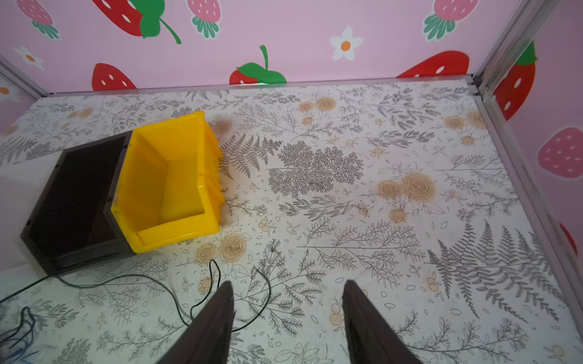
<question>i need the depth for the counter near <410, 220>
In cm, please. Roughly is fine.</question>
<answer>Roughly 27 centimetres from the viewpoint.</answer>
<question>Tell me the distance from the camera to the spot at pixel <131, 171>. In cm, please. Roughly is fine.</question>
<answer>About 29 centimetres.</answer>
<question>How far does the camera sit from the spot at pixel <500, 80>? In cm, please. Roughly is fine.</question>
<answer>It's roughly 39 centimetres from the lens.</answer>
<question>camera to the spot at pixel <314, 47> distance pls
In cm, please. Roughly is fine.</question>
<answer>Maybe 42 centimetres.</answer>
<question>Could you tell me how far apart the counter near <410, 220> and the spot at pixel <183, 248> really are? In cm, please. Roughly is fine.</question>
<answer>Around 32 centimetres.</answer>
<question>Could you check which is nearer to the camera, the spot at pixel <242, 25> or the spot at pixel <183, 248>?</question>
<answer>the spot at pixel <183, 248></answer>
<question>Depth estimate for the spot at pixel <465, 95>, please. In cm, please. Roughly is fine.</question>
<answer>Looks like 37 centimetres.</answer>
